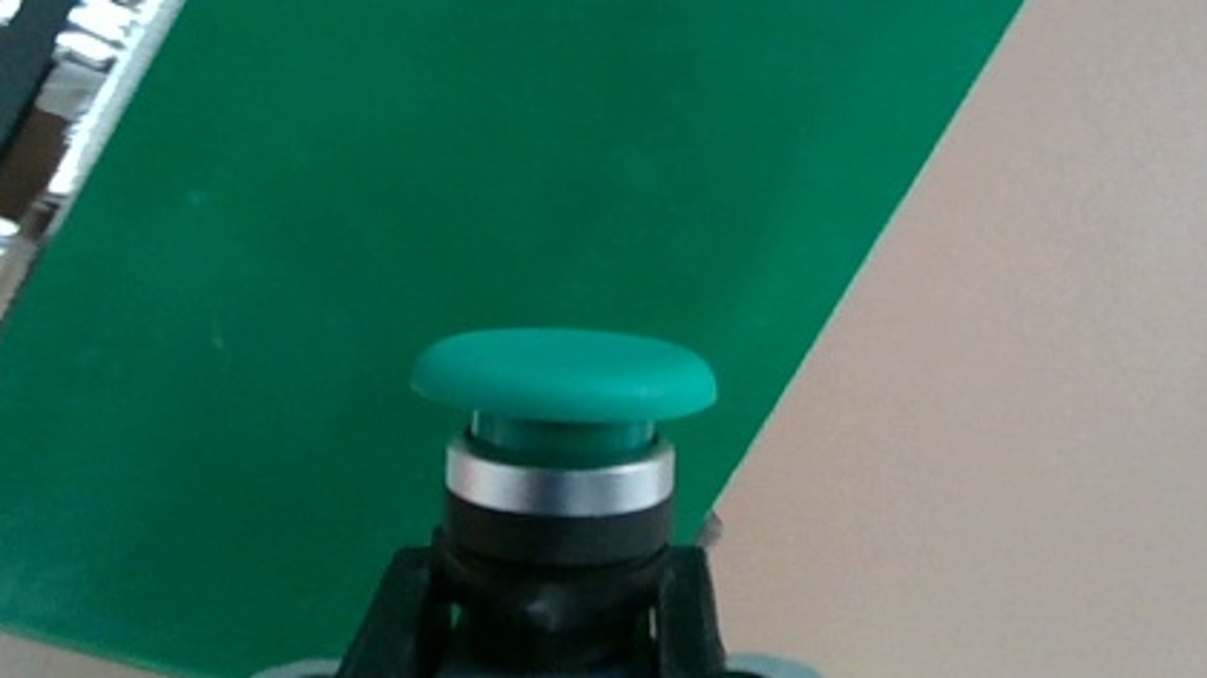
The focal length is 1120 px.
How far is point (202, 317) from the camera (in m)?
0.208
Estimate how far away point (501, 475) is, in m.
0.134
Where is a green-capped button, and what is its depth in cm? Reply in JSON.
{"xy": [550, 395], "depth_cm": 13.6}
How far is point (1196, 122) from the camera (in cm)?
35.7
